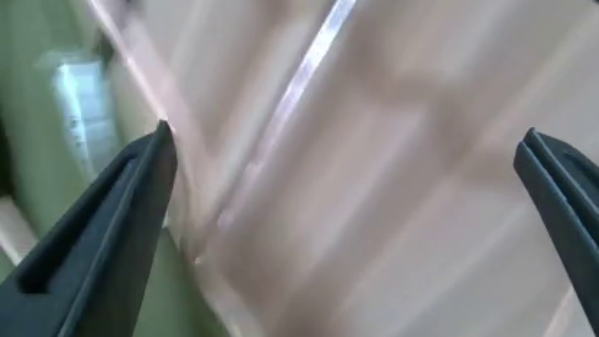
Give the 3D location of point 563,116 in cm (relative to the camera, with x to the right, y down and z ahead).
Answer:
(29.6, -5.8, 51.0)

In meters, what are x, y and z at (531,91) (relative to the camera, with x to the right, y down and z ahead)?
(0.262, -0.086, 0.516)

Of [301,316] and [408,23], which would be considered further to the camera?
[301,316]

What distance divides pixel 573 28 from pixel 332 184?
0.38 metres

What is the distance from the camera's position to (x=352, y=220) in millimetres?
728

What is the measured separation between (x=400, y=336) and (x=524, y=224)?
0.30 meters

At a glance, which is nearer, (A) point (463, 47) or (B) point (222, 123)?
(A) point (463, 47)

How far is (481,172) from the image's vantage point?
0.59 meters

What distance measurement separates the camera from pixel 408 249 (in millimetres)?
688

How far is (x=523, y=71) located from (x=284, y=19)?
0.30 meters

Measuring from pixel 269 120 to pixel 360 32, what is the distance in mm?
213

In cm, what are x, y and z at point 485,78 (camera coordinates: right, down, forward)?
(21.7, -10.4, 53.5)

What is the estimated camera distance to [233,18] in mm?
655

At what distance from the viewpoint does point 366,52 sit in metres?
0.59

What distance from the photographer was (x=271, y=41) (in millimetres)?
645

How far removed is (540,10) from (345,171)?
33.0cm

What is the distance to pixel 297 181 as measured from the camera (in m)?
0.74

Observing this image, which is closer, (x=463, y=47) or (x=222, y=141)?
(x=463, y=47)

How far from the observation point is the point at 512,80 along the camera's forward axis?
1.707 ft

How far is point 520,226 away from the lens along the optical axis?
58.9 centimetres

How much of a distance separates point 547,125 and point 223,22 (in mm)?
443
